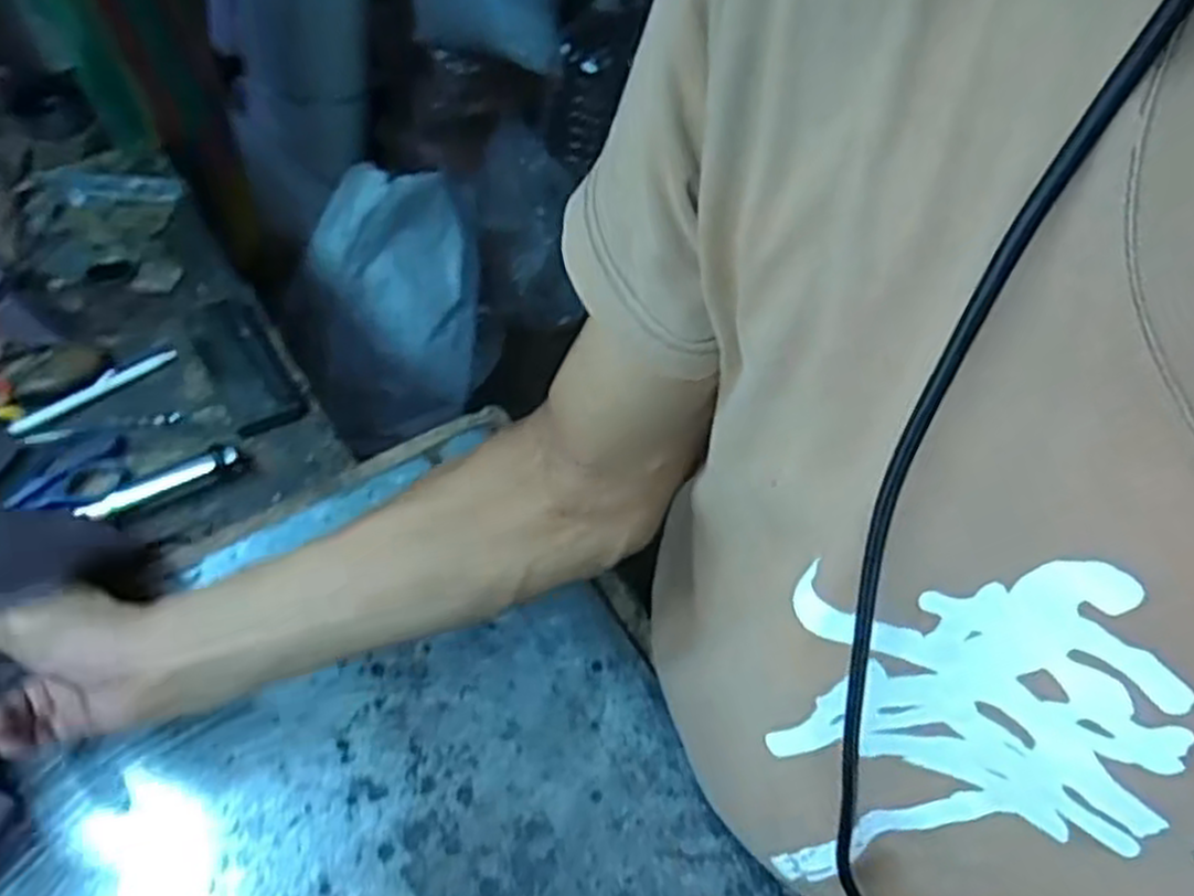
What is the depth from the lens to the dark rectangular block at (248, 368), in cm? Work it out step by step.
Edges: (212, 303), (279, 427)
Real size parallel to the image plane ≈ 11.7 cm
Apparent size = √((279 − 212)² + (427 − 303)²) = 141 px
Focal length ≈ 880 px
Depth = focal length × real size / apparent size = 880 × 11.7 / 141 = 73.0 cm
